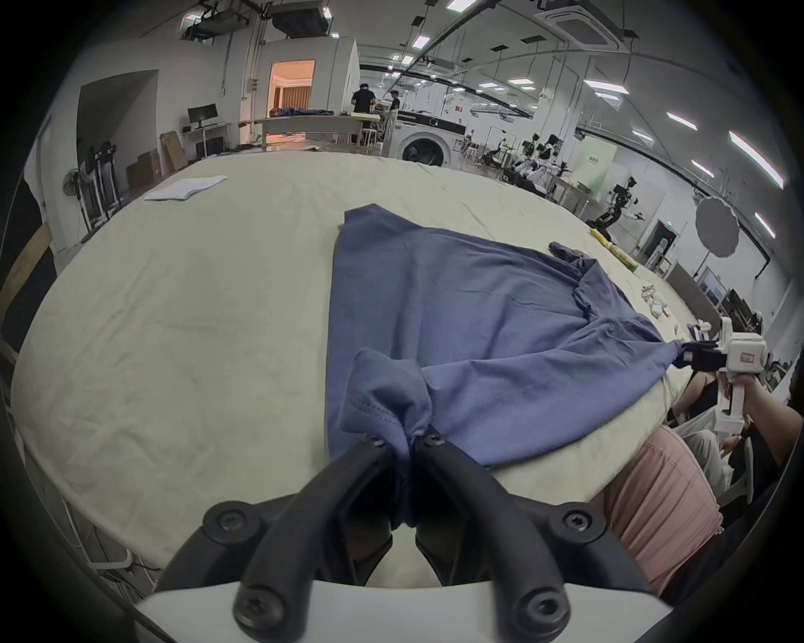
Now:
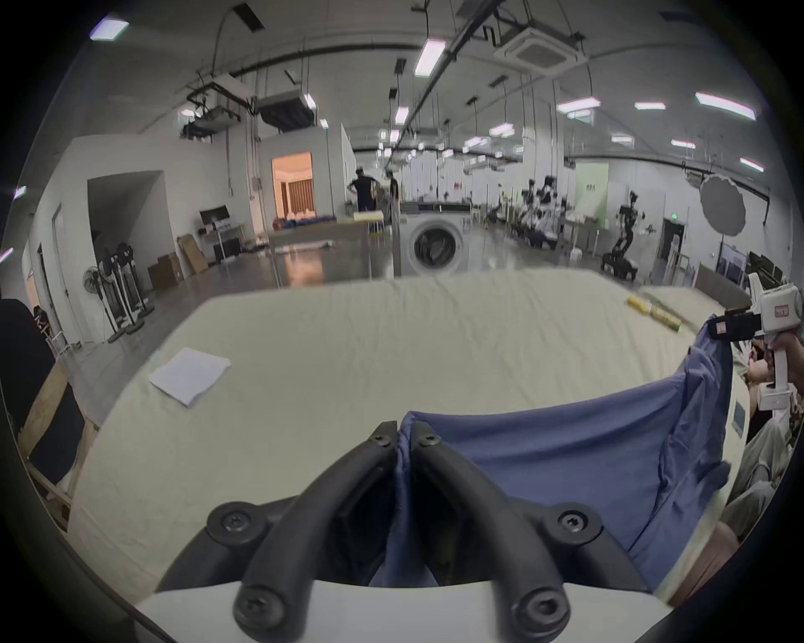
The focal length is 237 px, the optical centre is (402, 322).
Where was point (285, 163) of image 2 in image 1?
[285, 68]
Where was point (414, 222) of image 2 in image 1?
[408, 130]
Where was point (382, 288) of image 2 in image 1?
[371, 160]
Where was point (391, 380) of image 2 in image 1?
[369, 192]
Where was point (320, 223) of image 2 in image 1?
[317, 115]
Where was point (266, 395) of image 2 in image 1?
[259, 191]
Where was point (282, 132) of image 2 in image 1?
[290, 38]
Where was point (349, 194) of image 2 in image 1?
[346, 105]
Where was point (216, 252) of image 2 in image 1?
[197, 150]
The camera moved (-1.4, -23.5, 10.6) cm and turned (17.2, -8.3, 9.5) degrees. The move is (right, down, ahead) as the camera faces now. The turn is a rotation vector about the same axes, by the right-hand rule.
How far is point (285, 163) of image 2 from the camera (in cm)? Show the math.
In image 1: (285, 68)
Lens distortion: too large to triangulate
Depth by eye ≈ 513.9 cm
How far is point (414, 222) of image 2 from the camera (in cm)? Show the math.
In image 1: (408, 130)
Lens distortion: too large to triangulate
Depth by eye ≈ 173.2 cm
